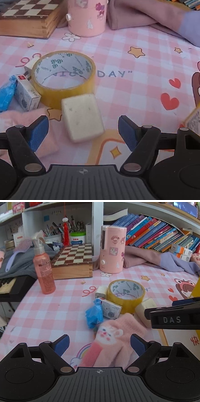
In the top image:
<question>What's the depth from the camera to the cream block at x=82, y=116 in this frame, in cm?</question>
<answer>19.1</answer>
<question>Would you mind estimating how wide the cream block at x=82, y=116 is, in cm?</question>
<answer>4.5</answer>
